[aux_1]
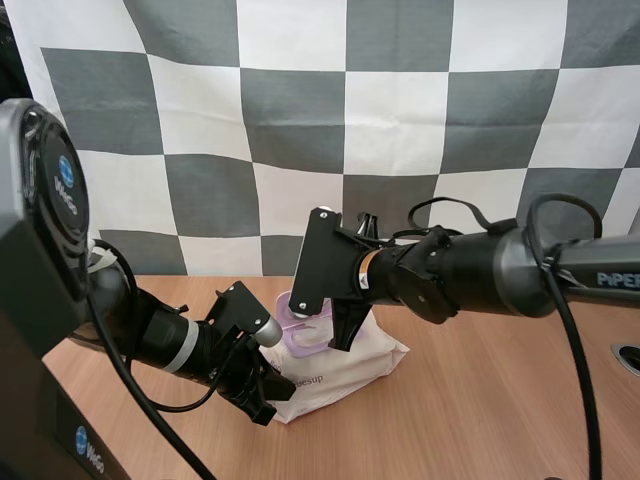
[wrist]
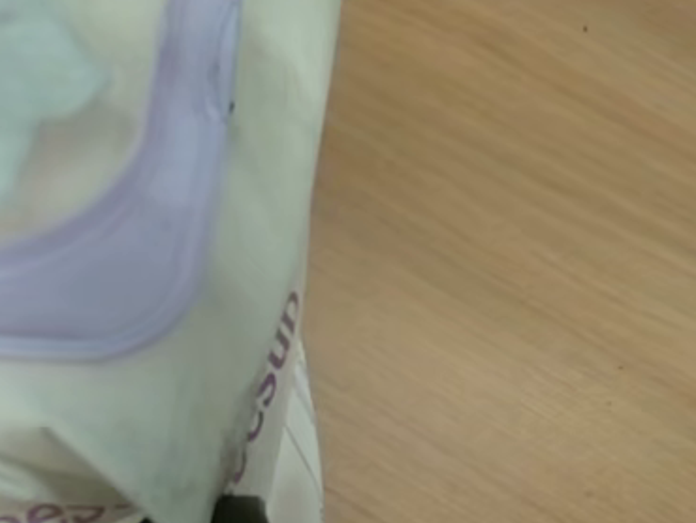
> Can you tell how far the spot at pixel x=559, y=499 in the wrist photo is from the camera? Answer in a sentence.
The photo places the spot at pixel x=559, y=499 in the wrist photo at a depth of 6.9 inches.
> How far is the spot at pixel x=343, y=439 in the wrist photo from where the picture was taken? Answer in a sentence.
The distance between the lens and the spot at pixel x=343, y=439 in the wrist photo is 6.6 inches.
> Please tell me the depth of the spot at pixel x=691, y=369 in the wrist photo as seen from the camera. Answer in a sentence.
The spot at pixel x=691, y=369 in the wrist photo is at a depth of 8.3 inches.
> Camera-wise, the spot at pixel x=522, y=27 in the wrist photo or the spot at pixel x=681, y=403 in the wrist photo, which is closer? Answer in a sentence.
Depth-wise, of the spot at pixel x=522, y=27 in the wrist photo and the spot at pixel x=681, y=403 in the wrist photo, the nearer is the spot at pixel x=681, y=403 in the wrist photo.
